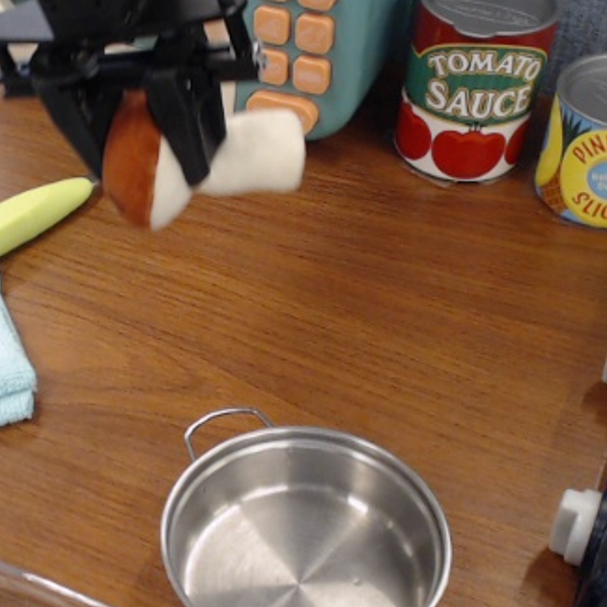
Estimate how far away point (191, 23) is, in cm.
35.7
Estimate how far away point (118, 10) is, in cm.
35.9
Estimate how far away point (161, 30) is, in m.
0.36
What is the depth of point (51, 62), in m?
0.39
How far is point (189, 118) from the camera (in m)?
0.38
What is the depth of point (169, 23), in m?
0.36
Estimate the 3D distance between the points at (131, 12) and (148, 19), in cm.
0.6
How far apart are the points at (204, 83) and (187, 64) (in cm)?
1.0
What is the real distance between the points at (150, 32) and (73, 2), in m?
0.03
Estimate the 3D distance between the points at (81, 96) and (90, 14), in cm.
3.7
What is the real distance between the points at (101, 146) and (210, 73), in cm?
5.5
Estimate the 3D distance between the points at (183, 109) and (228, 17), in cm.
3.7
